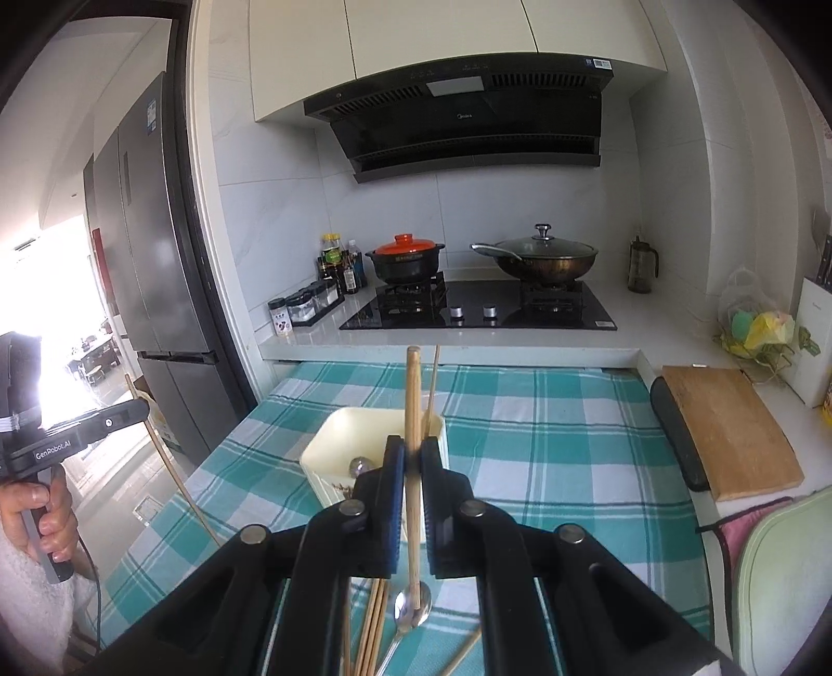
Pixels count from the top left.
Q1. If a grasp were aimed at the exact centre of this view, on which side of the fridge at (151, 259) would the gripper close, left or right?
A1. Right.

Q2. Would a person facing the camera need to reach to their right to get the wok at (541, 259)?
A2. No.

